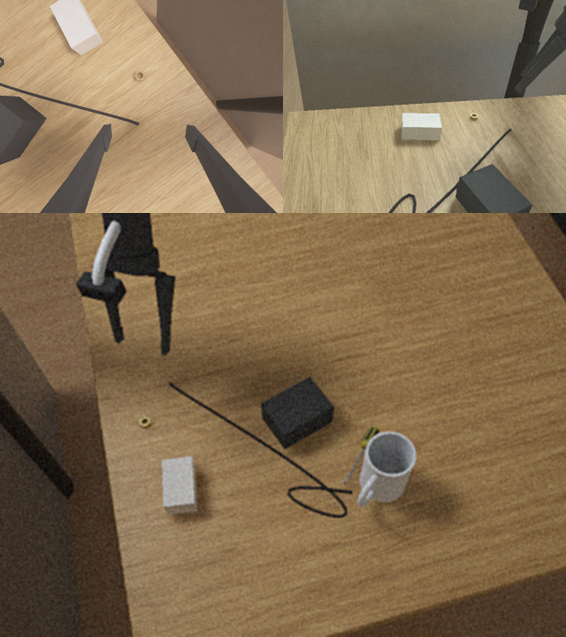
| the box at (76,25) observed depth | 22.3 cm |
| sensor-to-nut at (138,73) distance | 24.5 cm |
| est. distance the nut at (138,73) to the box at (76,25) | 12.1 cm |
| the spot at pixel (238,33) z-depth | 46.8 cm |
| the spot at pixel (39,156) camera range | 26.7 cm |
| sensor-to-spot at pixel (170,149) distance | 24.7 cm |
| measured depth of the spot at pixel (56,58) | 26.2 cm |
